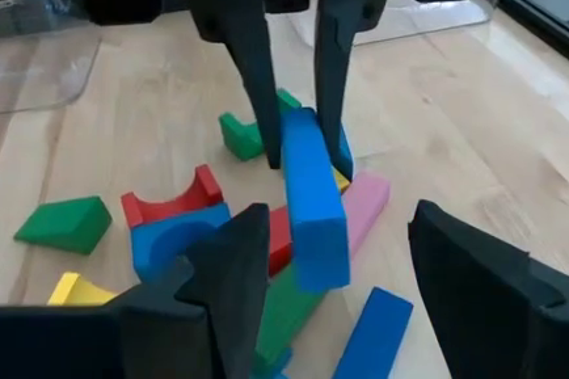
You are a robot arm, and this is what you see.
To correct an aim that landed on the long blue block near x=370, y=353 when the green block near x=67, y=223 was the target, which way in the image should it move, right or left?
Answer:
left
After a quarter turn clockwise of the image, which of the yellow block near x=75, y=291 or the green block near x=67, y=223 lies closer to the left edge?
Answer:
the yellow block
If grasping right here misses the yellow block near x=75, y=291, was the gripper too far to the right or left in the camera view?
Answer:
right
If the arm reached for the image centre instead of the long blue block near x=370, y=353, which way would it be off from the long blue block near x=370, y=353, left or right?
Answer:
left
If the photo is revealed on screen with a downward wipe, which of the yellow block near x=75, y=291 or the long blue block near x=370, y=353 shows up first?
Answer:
the yellow block
